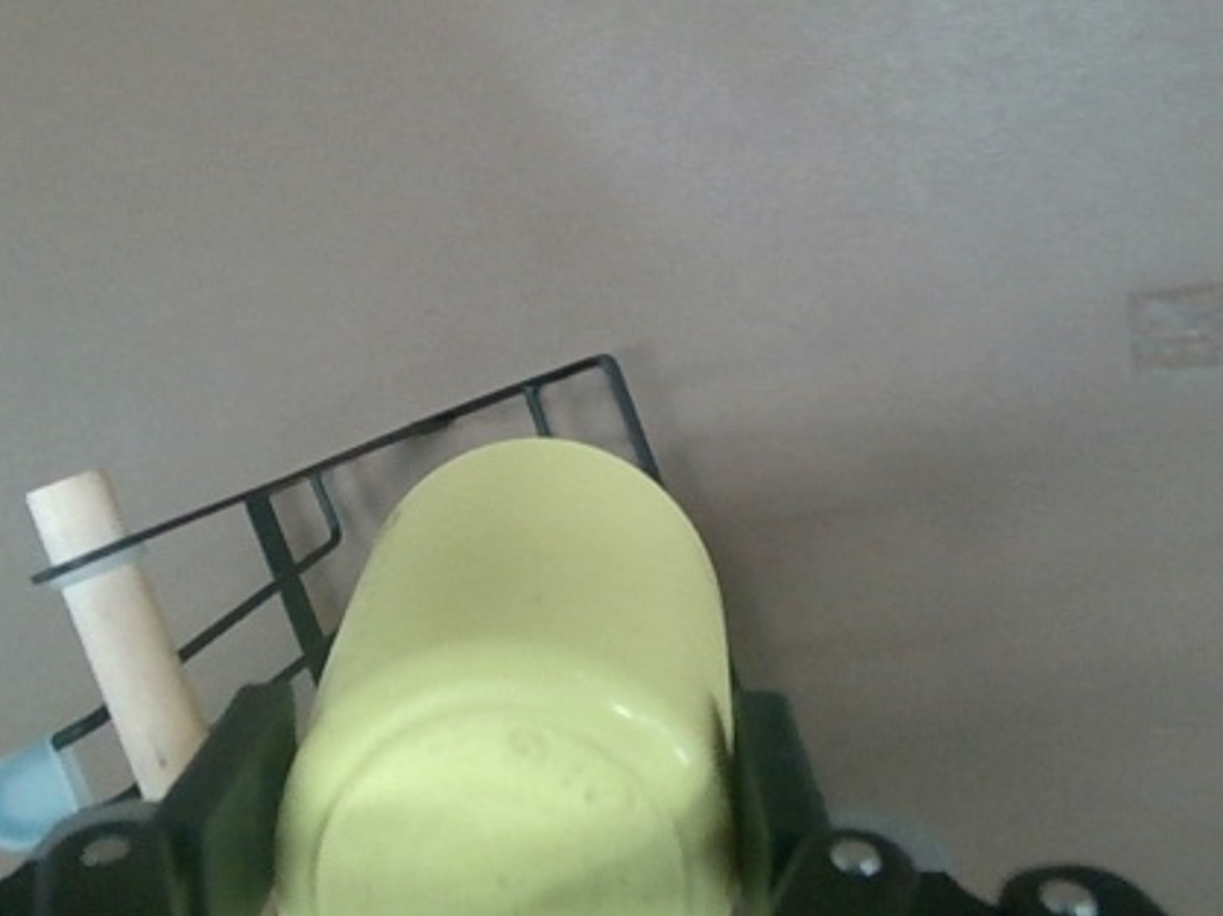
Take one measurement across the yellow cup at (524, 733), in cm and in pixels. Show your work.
Physical size ~ 5.3 cm
Edges: (308, 733), (735, 733)
Apparent size = 735 - 308 = 427 px
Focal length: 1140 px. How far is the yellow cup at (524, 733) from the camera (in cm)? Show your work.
Depth = focal length * physical size / apparent size = 1140 * 5.3 / 427 = 14.1 cm
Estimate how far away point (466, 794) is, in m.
0.133
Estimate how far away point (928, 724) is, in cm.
33.8
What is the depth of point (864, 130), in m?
0.333
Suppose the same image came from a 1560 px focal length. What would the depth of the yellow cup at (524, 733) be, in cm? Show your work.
Depth = focal length * physical size / apparent size = 1560 * 5.3 / 427 = 19.4 cm
